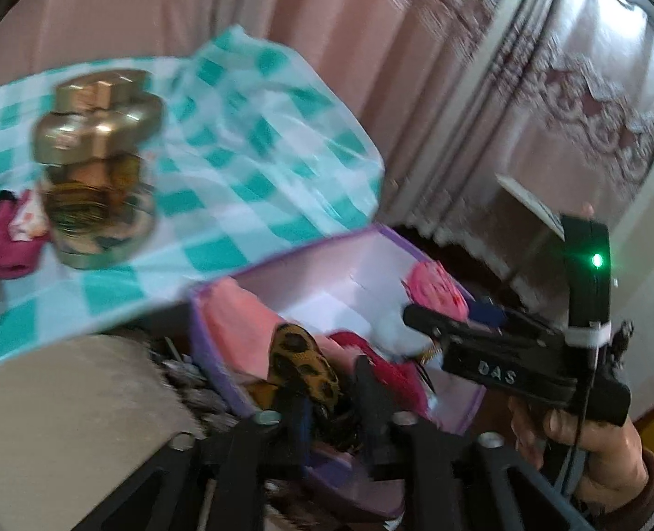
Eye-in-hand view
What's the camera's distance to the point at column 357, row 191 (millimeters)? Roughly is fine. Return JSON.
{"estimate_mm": 451}
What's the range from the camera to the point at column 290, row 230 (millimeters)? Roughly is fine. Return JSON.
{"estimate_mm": 347}
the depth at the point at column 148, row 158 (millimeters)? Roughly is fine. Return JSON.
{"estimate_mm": 197}
